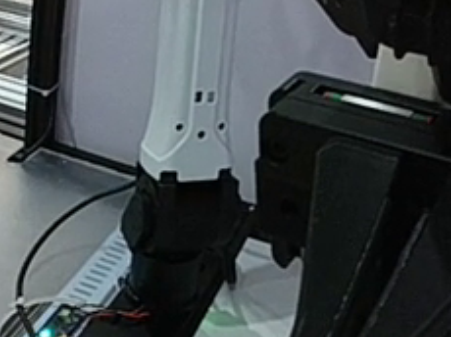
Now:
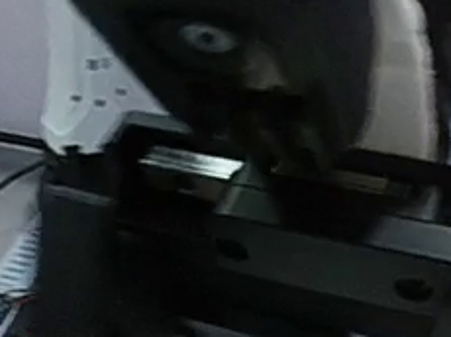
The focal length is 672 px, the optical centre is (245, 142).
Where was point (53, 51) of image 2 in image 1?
[162, 81]
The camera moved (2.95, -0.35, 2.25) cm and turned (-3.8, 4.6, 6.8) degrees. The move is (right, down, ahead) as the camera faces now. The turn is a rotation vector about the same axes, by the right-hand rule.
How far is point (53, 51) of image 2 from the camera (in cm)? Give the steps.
Match in image 1: (162, 81)
Lens distortion: too large to triangulate
Estimated depth ≈ 48.0 cm
